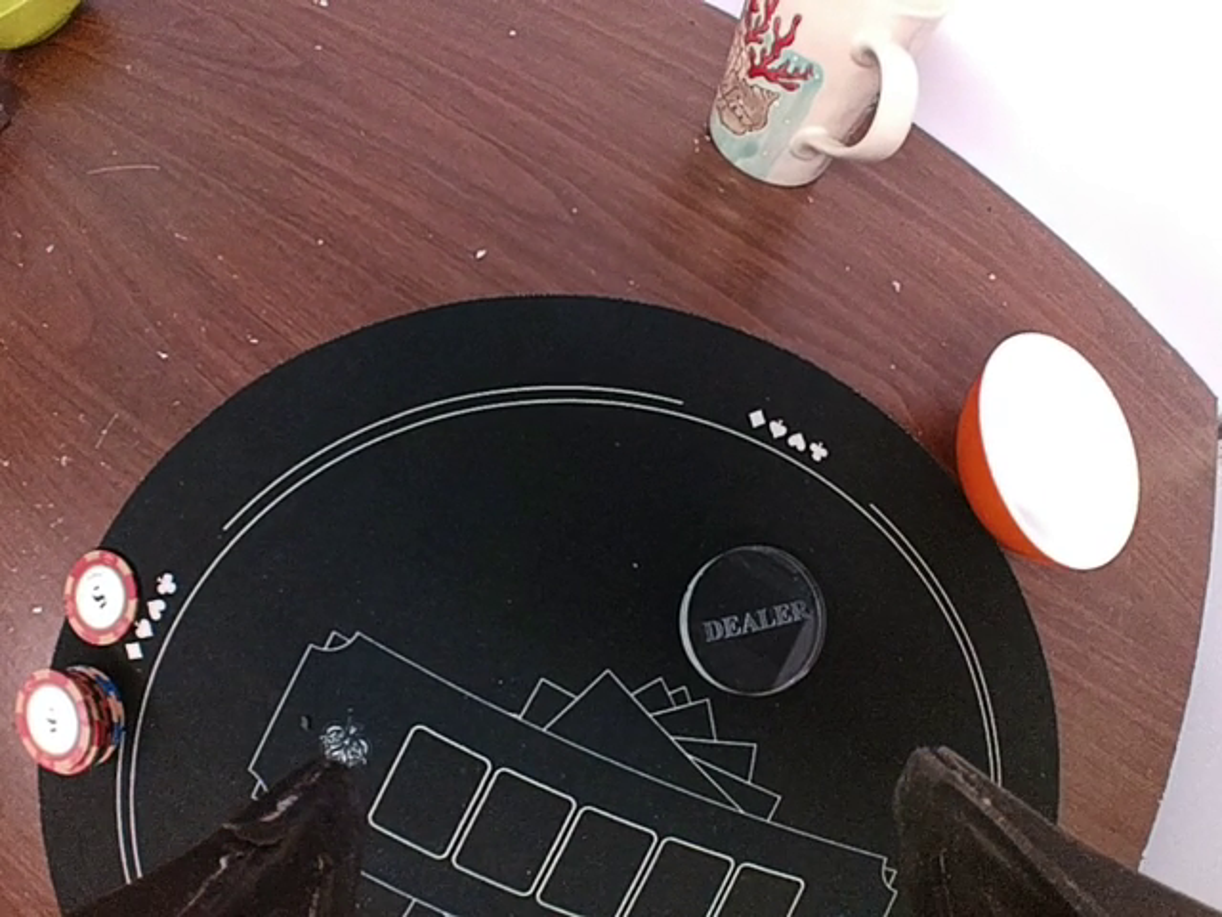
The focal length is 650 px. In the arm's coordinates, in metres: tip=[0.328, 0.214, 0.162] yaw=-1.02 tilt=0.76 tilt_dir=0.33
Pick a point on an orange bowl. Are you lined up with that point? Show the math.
Orange bowl: at (1047, 451)
Spot straight below the gripper: (551, 727)
Gap right in the picture ≈ 0.245 m
Gap up in the picture ≈ 0.110 m
Picture right, in the arm's axes = (cos(yaw), sin(yaw)) = (cos(-1.02), sin(-1.02)) = (0.523, -0.852)
Picture up, in the arm's axes = (-sin(yaw), cos(yaw)) = (0.852, 0.523)
Move = gap right * picture right + gap up * picture up = 0.245 * (0.523, -0.852) + 0.110 * (0.852, 0.523) = (0.222, -0.151) m
New position = tip + move = (0.328, 0.214) + (0.222, -0.151) = (0.550, 0.063) m
Distance to move = sqrt(0.222^2 + (-0.151)^2) = 0.268 m
Lined up (within 0.02 m)? 0.268 >= 0.02, so no
